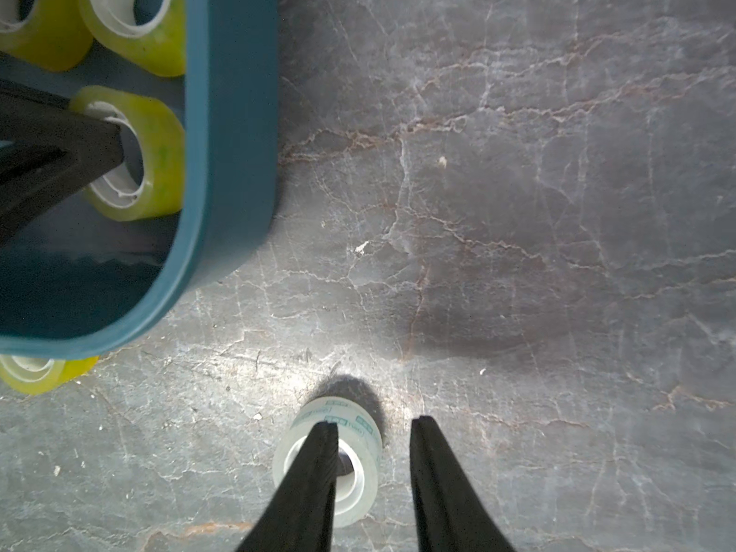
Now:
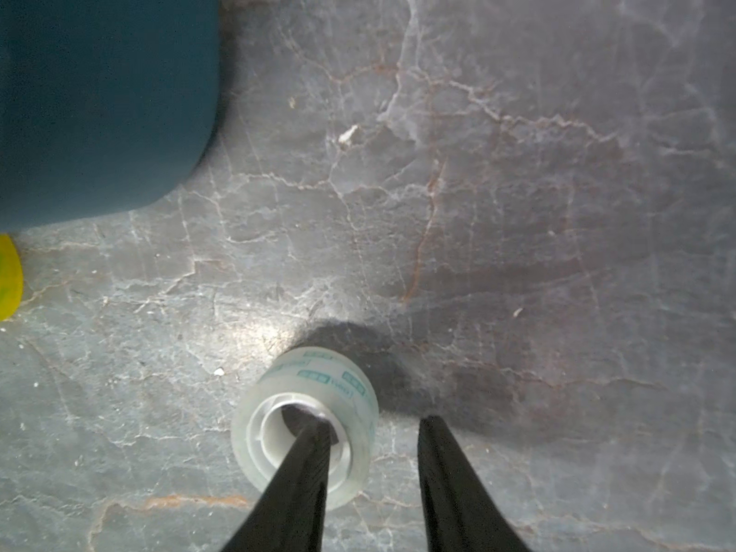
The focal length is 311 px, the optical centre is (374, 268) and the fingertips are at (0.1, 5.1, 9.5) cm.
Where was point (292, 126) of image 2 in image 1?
[322, 239]
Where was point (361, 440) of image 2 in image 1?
[371, 469]
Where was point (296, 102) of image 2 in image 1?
[325, 224]
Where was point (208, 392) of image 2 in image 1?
[247, 433]
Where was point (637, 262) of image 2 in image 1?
[560, 337]
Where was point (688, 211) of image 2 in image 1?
[590, 304]
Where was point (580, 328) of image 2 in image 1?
[526, 383]
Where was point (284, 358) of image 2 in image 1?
[311, 406]
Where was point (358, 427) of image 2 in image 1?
[369, 459]
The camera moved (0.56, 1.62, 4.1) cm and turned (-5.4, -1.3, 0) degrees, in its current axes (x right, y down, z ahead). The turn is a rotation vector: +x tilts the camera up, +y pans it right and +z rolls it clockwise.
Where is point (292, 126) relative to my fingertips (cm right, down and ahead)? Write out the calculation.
Same point in image 1: (322, 239)
Lens distortion: small, but non-square pixels can throw off triangulation
Depth ≈ 9.7 cm
Right of the camera ≈ -2.5 cm
Down from the camera ≈ -4.1 cm
Offset = (right, down, depth) − fingertips = (-2.5, -4.1, 9.7) − (0.1, 5.1, 9.5) = (-2.6, -9.2, 0.2) cm
Between the fingers? no
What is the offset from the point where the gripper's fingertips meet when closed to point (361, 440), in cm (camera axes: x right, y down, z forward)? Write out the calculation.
Same point in image 1: (371, 469)
Lens distortion: small
With the camera's turn undone = (371, 469) rotated by (5.4, 1.3, 0) degrees = (378, 430)
Disparity in x = 378 − 361 = 17 px
Pixels from centre = 378 − 374 = 4 px
Depth = (focal length × move right − pixels from centre × move ahead) / disparity = (311 × 0.56 − 4 × 4.1) / 17 = (174.16 − 16.4) / 17 = 157.76 / 17 = 9.3 cm
Right of the camera ≈ -0.4 cm
Down from the camera ≈ 4.8 cm
Offset = (right, down, depth) − fingertips = (-0.4, 4.8, 9.3) − (0.1, 5.1, 9.5) = (-0.5, -0.3, -0.2) cm
Between the fingers? yes
